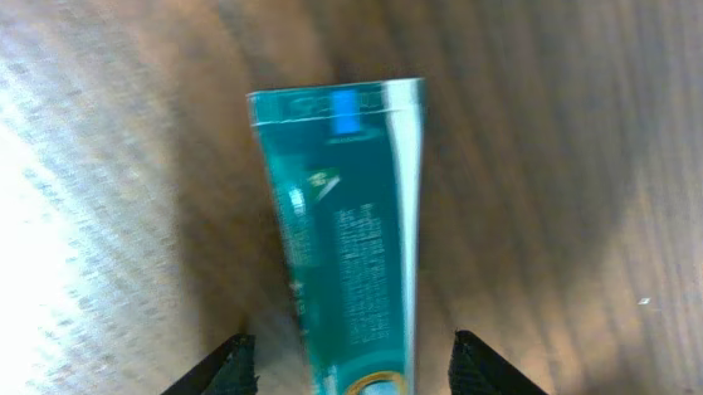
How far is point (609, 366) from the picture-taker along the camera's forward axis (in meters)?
0.15

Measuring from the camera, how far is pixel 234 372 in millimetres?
78

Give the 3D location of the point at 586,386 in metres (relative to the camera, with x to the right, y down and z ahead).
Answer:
(0.089, 0.072, 0.153)

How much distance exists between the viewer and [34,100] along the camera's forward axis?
67mm

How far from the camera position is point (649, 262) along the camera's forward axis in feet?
0.47

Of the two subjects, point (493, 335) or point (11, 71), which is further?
point (493, 335)

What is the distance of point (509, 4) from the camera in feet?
0.30

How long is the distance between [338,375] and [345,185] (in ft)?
0.15

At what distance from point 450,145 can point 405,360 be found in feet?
0.18

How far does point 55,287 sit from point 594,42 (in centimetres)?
13.4

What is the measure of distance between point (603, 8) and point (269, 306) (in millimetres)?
109

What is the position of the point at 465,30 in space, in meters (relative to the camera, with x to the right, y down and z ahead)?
(0.025, -0.037, 0.091)

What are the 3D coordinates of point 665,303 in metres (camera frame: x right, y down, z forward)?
(0.119, 0.040, 0.154)

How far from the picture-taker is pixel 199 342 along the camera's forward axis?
9.2cm

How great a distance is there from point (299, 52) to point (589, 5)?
73mm

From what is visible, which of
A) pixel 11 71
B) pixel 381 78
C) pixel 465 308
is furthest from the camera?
pixel 465 308

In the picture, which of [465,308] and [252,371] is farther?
[465,308]

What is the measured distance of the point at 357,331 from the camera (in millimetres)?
93

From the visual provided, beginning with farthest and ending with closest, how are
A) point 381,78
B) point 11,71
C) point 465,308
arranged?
point 465,308, point 381,78, point 11,71

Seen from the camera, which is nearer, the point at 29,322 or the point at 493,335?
the point at 29,322

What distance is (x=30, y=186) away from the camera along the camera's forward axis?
0.232 ft

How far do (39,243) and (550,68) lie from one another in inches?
4.64

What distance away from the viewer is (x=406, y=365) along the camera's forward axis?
10.2 cm
